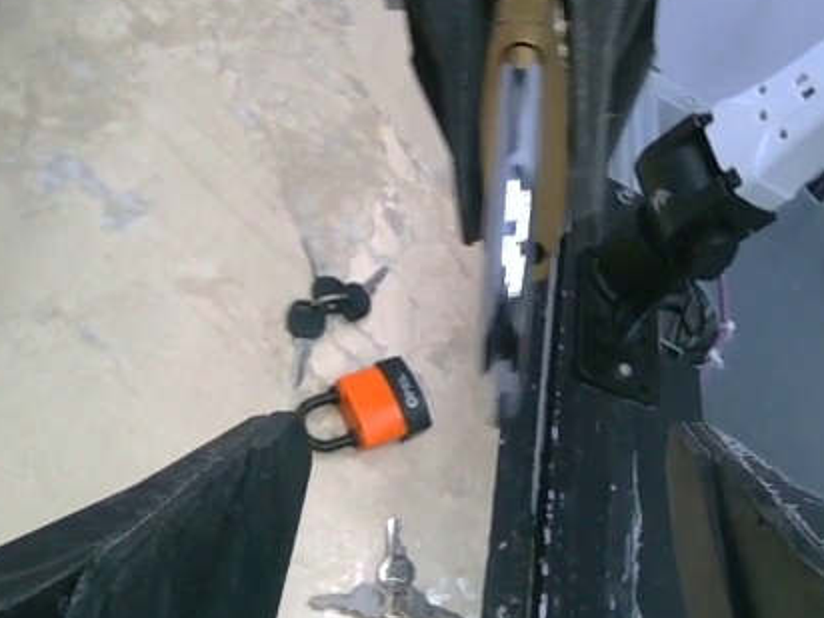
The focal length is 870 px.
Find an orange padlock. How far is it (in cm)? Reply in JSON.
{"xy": [377, 399], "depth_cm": 47.3}
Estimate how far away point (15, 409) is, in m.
0.391
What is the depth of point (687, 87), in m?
0.874
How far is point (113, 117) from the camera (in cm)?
49.8
